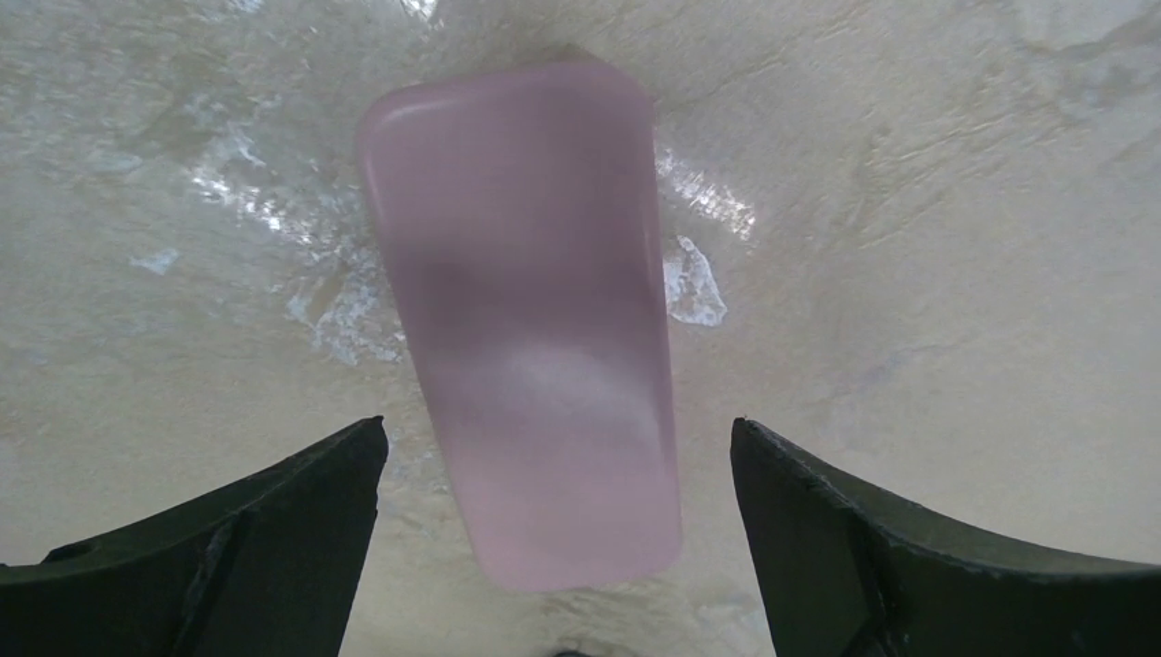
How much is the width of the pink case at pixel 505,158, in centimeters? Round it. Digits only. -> 7
